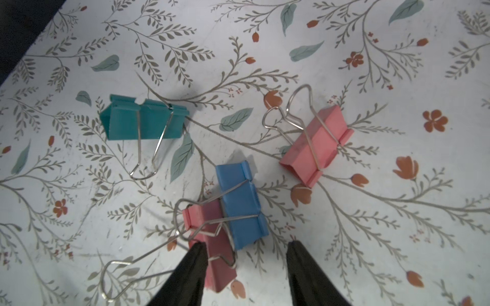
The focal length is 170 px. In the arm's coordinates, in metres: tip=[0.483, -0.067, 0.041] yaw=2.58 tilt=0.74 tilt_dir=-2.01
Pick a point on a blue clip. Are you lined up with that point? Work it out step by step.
Blue clip: at (238, 204)
Spot straight below the gripper: (247, 244)
Gap right in the picture ≈ -0.006 m
Gap up in the picture ≈ 0.022 m
Picture right, in the arm's axes = (cos(yaw), sin(yaw)) = (cos(2.58), sin(2.58)) = (-0.846, 0.533)
Picture up, in the arm's axes = (-sin(yaw), cos(yaw)) = (-0.533, -0.846)
Move = gap right × picture right + gap up × picture up = -0.006 × (-0.846, 0.533) + 0.022 × (-0.533, -0.846) = (-0.007, -0.022) m
New position = tip + move = (0.483, -0.067) + (-0.007, -0.022) = (0.476, -0.089) m
Length of the move = √((-0.007)² + (-0.022)²) = 0.023 m
Lined up (within 0.02 m)? 0.023 ≥ 0.02, so no
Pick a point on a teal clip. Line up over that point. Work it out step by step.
Teal clip: at (144, 121)
Spot straight below the gripper: (247, 244)
Gap right in the picture ≈ -0.069 m
Gap up in the picture ≈ 0.074 m
Picture right, in the arm's axes = (cos(yaw), sin(yaw)) = (cos(2.58), sin(2.58)) = (-0.846, 0.533)
Picture up, in the arm's axes = (-sin(yaw), cos(yaw)) = (-0.533, -0.846)
Move = gap right × picture right + gap up × picture up = -0.069 × (-0.846, 0.533) + 0.074 × (-0.533, -0.846) = (0.019, -0.099) m
New position = tip + move = (0.483, -0.067) + (0.019, -0.099) = (0.502, -0.166) m
Length of the move = √(0.019² + (-0.099)²) = 0.101 m
Already lined up (within 0.02 m)? 0.101 ≥ 0.02, so no
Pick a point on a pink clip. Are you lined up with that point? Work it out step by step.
Pink clip: at (316, 144)
Spot straight below the gripper: (247, 244)
Gap right in the picture ≈ 0.048 m
Gap up in the picture ≈ 0.060 m
Picture right, in the arm's axes = (cos(yaw), sin(yaw)) = (cos(2.58), sin(2.58)) = (-0.846, 0.533)
Picture up, in the arm's axes = (-sin(yaw), cos(yaw)) = (-0.533, -0.846)
Move = gap right × picture right + gap up × picture up = 0.048 × (-0.846, 0.533) + 0.060 × (-0.533, -0.846) = (-0.073, -0.025) m
New position = tip + move = (0.483, -0.067) + (-0.073, -0.025) = (0.410, -0.092) m
Length of the move = √((-0.073)² + (-0.025)²) = 0.077 m
Lined up (within 0.02 m)? 0.077 ≥ 0.02, so no
